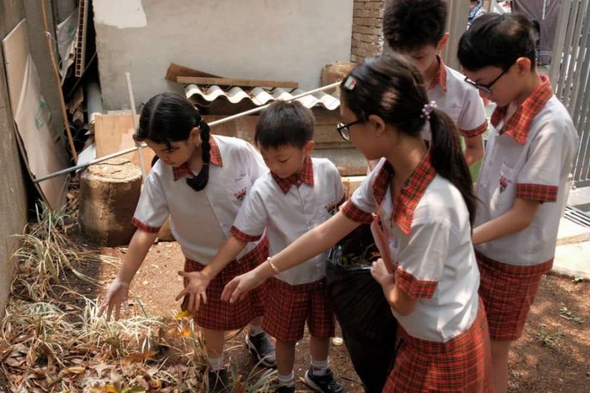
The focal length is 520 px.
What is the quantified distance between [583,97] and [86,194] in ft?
16.1

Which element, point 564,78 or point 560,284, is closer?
point 560,284

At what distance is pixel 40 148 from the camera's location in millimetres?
5040

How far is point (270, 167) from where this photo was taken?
89.4 inches

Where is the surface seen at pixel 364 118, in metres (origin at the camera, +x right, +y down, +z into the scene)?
(0.21, -0.23, 1.56)

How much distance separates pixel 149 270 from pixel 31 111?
2.08 meters

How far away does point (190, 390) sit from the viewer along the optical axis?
271cm

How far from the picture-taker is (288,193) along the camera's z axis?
7.64 ft

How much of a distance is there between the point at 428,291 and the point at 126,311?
8.76 ft

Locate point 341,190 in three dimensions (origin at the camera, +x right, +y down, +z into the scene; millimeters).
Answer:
(223, -30, 2495)

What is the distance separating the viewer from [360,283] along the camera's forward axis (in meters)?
2.05

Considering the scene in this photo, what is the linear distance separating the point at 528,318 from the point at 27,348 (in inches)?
128

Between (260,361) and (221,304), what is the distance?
44cm

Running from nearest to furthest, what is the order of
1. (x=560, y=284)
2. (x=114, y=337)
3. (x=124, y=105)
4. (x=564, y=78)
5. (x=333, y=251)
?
(x=333, y=251), (x=114, y=337), (x=560, y=284), (x=564, y=78), (x=124, y=105)

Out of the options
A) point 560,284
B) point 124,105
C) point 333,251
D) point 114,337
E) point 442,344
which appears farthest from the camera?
point 124,105

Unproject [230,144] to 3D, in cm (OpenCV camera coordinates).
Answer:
(-32, -26, 253)

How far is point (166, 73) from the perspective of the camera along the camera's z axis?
601 centimetres

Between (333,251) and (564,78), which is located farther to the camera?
(564,78)

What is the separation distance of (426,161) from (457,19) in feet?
12.2

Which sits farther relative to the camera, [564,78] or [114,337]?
[564,78]

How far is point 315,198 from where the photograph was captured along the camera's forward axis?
7.76ft

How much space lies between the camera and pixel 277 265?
2062 millimetres

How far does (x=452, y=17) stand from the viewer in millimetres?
4788
